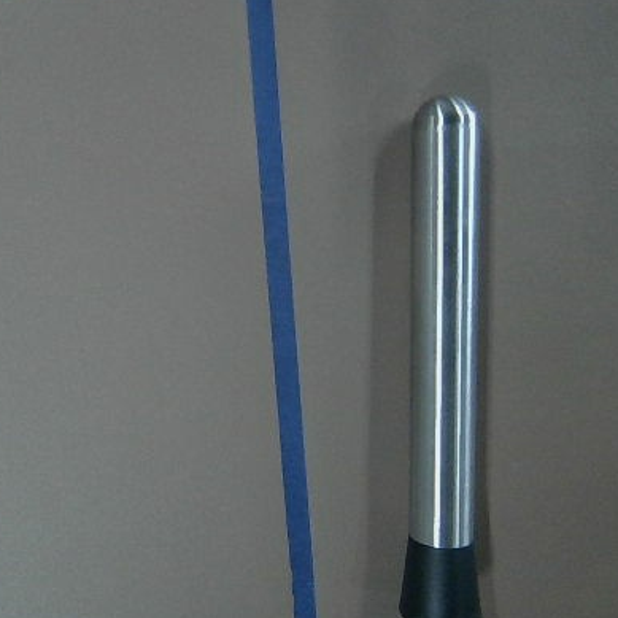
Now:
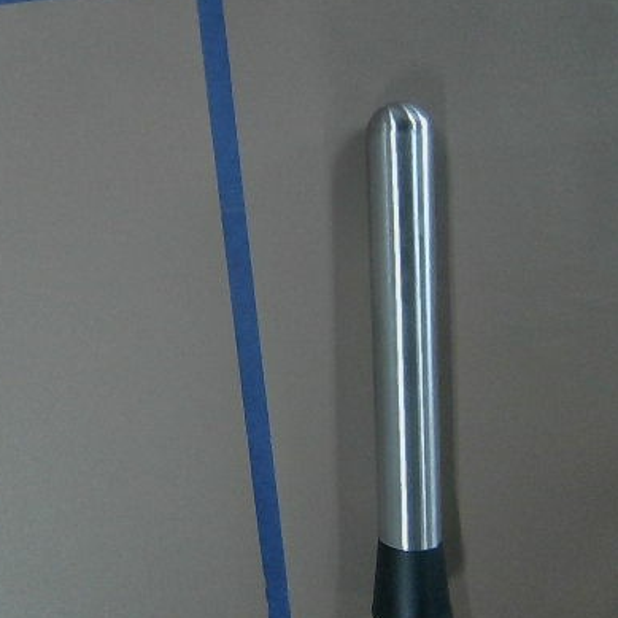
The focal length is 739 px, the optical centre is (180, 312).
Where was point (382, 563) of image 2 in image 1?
[411, 560]
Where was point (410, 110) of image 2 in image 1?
[459, 103]
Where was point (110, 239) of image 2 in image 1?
[148, 225]
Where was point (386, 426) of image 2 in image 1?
[422, 422]
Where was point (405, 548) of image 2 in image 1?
[437, 545]
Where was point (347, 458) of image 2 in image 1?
[378, 453]
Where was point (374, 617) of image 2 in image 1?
[401, 614]
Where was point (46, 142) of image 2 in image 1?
[88, 124]
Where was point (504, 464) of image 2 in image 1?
[536, 464]
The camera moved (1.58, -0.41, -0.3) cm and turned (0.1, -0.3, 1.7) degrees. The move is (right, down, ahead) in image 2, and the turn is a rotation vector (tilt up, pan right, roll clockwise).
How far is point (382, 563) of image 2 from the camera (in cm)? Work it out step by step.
In image 1: (411, 560)
Lens distortion: small
With the camera's turn undone = (411, 560) rotated by (-0.1, 0.3, -1.7) degrees = (423, 555)
Shift in x = 423 - 382 = 41 px
Pixels from centre = 423 - 180 = 243 px
Depth = (focal length × move right - pixels from centre × move ahead) / shift = (739 × 1.58 - 243 × (-0.3)) / 41 = (1167.62 - (-72.9)) / 41 = 1240.52 / 41 = 30.3 cm
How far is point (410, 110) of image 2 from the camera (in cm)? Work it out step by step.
In image 1: (459, 103)
Lens distortion: small
With the camera's turn undone = (459, 103) rotated by (-0.1, 0.3, -1.7) degrees = (457, 96)
Shift in x = 457 - 410 = 47 px
Pixels from centre = 457 - 180 = 277 px
Depth = (focal length × move right - pixels from centre × move ahead) / shift = (739 × 1.58 - 277 × (-0.3)) / 47 = (1167.62 - (-83.1)) / 47 = 1250.72 / 47 = 26.6 cm
